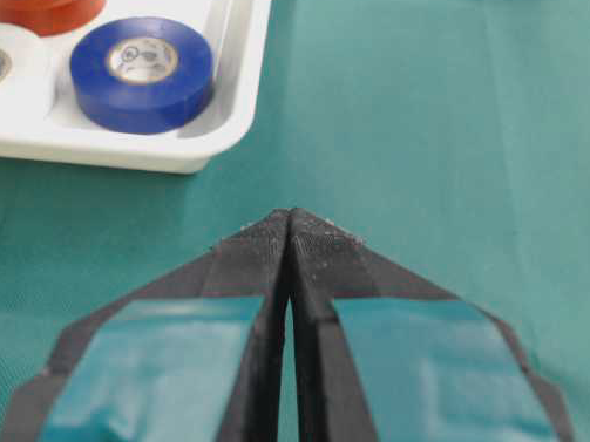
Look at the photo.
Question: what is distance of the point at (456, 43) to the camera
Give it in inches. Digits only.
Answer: 16

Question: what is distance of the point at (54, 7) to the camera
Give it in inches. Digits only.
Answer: 15

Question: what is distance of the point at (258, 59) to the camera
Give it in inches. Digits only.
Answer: 13

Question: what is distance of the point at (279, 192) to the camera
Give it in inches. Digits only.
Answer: 13

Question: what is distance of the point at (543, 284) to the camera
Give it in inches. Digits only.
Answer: 12

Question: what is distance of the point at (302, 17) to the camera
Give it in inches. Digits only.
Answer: 17

